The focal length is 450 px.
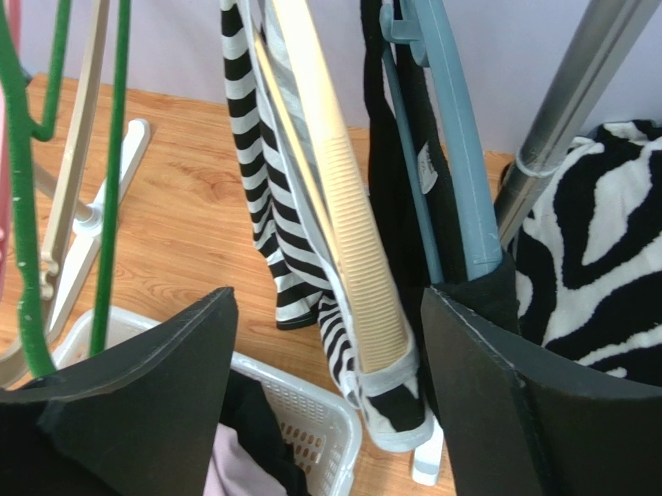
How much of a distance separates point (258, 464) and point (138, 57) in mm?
623

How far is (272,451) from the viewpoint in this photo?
1.493 feet

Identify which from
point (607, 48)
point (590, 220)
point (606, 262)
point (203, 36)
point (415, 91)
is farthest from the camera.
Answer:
point (203, 36)

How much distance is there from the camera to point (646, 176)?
46.2cm

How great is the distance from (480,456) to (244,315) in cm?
53.3

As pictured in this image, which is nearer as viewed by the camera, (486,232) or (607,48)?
(486,232)

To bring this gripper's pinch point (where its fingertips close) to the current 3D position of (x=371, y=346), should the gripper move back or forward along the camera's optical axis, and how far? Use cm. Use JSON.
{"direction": "forward", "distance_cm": 2.5}

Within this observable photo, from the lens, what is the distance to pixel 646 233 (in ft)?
1.400

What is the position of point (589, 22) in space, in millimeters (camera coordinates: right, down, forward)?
(92, -81, 157)

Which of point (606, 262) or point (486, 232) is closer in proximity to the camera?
point (486, 232)

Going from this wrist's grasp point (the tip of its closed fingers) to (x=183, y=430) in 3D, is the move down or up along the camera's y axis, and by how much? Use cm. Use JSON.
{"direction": "down", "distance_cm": 2.3}

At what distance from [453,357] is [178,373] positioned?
65 mm

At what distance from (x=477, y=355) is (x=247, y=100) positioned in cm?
32.8

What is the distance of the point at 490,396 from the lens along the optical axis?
85mm

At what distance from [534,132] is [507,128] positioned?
444mm

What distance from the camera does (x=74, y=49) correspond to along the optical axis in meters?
0.728

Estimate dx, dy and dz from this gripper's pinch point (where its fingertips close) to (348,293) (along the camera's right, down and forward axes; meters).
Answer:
(0.007, 0.001, 0.020)

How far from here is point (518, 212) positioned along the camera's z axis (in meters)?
0.264

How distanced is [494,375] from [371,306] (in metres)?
0.089

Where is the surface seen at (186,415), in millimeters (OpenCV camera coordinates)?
(-32, 37, 98)

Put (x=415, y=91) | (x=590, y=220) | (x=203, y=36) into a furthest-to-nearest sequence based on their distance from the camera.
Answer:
(x=203, y=36)
(x=590, y=220)
(x=415, y=91)

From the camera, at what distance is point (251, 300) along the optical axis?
609mm

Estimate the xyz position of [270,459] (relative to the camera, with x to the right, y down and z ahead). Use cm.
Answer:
(-6.1, 21.3, 44.7)

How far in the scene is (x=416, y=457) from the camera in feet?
1.643

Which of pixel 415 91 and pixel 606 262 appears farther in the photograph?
pixel 606 262

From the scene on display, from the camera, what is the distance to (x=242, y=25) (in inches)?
12.29

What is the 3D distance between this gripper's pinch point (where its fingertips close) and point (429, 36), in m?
0.097
